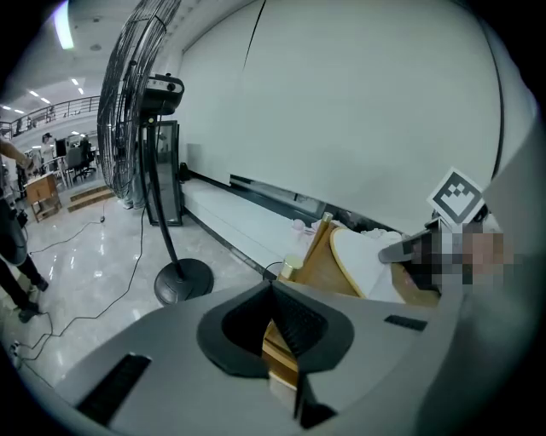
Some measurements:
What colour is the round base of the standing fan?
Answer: Black
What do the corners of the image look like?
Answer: Dark, from the fisheye lens
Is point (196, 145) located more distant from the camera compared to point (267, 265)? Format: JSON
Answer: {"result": true}
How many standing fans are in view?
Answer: One
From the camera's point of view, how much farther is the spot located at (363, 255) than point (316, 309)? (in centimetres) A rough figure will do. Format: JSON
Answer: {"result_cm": 14}
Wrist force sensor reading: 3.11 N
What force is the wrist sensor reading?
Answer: 3.11 N
